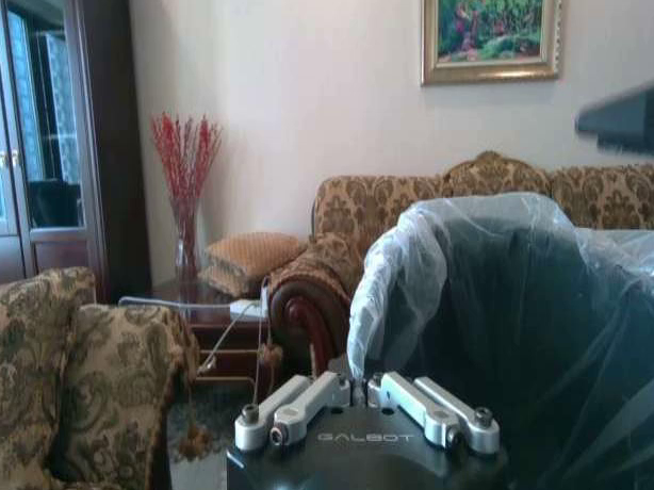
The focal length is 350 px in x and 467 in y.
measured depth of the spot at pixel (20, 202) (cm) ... 198.5
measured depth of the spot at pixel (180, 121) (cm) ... 229.2
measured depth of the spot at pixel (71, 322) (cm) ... 85.2
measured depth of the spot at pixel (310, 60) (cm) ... 219.2
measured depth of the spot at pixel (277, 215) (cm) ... 227.2
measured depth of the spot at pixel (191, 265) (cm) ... 212.9
